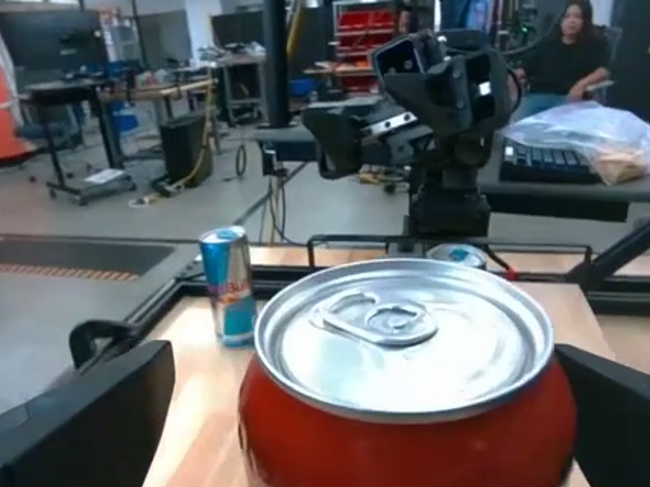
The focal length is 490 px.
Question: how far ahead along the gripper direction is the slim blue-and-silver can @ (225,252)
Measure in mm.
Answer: Approx. 405mm.

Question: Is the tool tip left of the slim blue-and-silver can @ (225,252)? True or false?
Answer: False.

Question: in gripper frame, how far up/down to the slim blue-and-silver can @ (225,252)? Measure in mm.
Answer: 98mm down.

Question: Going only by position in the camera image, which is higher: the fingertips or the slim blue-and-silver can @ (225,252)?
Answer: The slim blue-and-silver can @ (225,252).

